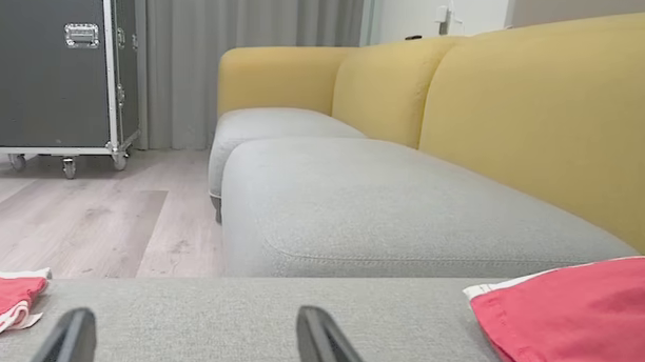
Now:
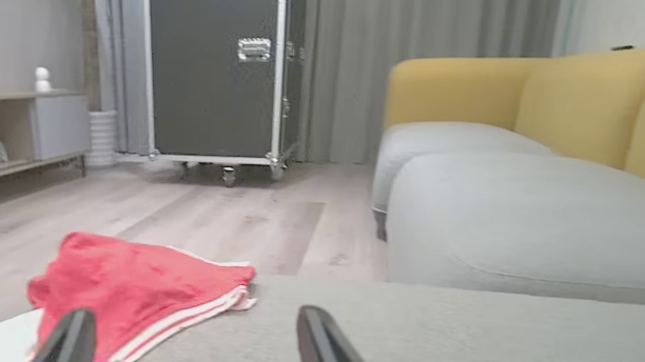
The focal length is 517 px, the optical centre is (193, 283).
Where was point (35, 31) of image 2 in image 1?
out of view
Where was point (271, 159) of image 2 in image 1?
[111, 148]
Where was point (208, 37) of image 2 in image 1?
[31, 22]
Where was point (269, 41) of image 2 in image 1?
[96, 27]
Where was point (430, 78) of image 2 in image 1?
[255, 66]
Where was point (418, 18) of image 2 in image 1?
[242, 7]
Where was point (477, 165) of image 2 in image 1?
[293, 150]
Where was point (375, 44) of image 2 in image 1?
[205, 32]
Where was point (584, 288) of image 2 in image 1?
[376, 264]
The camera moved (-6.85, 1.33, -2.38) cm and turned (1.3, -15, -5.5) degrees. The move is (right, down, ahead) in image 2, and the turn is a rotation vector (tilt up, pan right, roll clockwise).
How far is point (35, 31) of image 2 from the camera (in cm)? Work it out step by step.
In image 1: out of view, so can't triangulate
Estimated depth ≈ 308.8 cm
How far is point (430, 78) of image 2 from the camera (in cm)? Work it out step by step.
In image 1: (255, 66)
Lens distortion: small
Without the rotation = (255, 66) rotated by (-1.3, 15, 5.5) degrees = (421, 78)
Parallax in x = 421 - 430 = -9 px, too small to triangulate
Estimated depth ≈ 263.2 cm
